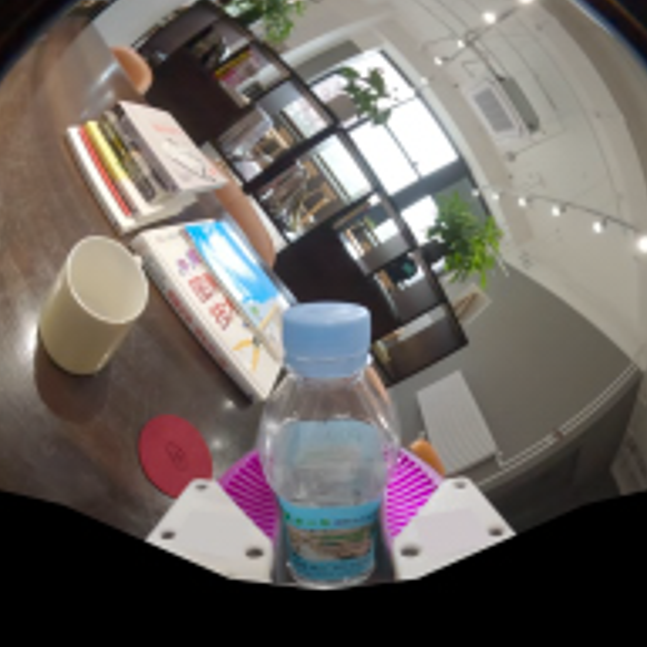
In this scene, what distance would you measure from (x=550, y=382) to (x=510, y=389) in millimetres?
546

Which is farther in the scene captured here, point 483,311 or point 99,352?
point 483,311

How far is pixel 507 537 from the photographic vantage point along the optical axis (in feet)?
0.18

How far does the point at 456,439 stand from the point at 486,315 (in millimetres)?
2290

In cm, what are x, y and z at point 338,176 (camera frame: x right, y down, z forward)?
(27.9, -271.8, 499.4)

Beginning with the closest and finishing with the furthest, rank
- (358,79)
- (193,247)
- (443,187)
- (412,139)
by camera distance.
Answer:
(193,247) → (358,79) → (412,139) → (443,187)

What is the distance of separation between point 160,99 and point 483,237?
1.95 meters

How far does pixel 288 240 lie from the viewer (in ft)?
4.98

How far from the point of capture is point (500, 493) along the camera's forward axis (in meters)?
2.21

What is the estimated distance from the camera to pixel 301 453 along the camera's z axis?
0.09 metres

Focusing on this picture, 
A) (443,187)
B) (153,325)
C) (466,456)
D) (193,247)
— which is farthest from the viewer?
(443,187)

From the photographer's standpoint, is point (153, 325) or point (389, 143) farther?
point (389, 143)

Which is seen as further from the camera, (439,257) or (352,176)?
(352,176)

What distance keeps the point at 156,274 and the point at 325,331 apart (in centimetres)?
33.3

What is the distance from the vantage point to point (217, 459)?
0.29 meters

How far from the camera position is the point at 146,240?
1.036ft

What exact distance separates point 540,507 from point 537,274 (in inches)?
150.78

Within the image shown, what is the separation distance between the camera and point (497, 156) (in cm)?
440.0

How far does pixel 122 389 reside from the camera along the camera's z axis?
23.0 centimetres

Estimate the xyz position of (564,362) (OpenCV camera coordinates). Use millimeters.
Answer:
(2907, 471, 2620)

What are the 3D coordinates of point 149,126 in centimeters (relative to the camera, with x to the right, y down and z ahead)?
(-29.0, -32.8, 33.8)

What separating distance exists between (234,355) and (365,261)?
1454mm

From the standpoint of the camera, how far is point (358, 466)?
88 millimetres
